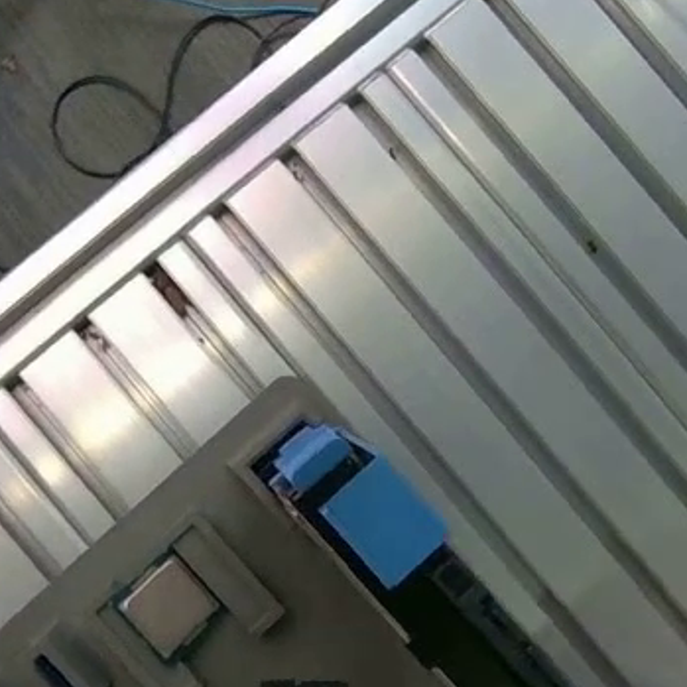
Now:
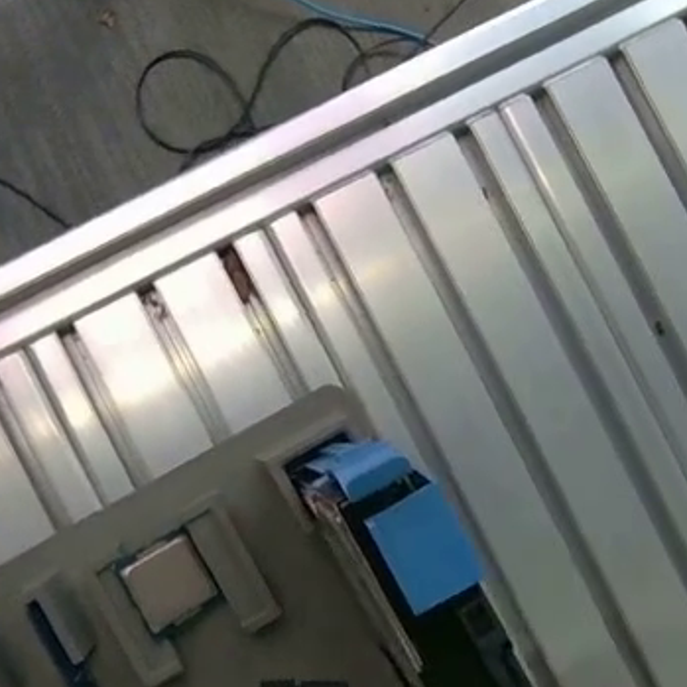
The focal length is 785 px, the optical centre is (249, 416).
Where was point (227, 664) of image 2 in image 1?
[244, 672]
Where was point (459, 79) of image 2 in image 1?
[345, 47]
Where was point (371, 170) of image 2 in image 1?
[275, 157]
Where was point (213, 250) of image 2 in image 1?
[140, 271]
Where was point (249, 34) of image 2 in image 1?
[149, 47]
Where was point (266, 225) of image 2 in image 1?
[185, 235]
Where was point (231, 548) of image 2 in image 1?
[221, 558]
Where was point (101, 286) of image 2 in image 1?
[39, 330]
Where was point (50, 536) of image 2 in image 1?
[44, 588]
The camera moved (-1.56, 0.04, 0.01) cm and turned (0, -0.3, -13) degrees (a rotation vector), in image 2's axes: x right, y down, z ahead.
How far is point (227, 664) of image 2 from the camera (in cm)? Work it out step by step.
In image 1: (244, 672)
Lens distortion: small
Without the rotation = (244, 672) rotated by (0, 0.3, 13) degrees = (191, 665)
Shift in x = 191 - 227 = -36 px
Pixels from centre = 191 - 249 = -58 px
Depth = (focal length × move right - pixels from centre × move ahead) / shift = (785 × (-1.56) - (-58) × 0.01) / (-36) = (-1224.6 - (-0.58)) / (-36) = -1224.02 / (-36) = 34.0 cm
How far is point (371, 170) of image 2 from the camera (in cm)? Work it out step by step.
In image 1: (275, 157)
Lens distortion: small
Without the rotation = (275, 157) rotated by (0, 0.3, 13) degrees = (337, 170)
Shift in x = 337 - 371 = -34 px
Pixels from centre = 337 - 249 = 88 px
Depth = (focal length × move right - pixels from centre × move ahead) / shift = (785 × (-1.56) - 88 × 0.01) / (-34) = (-1224.6 - 0.88) / (-34) = -1225.48 / (-34) = 36.0 cm
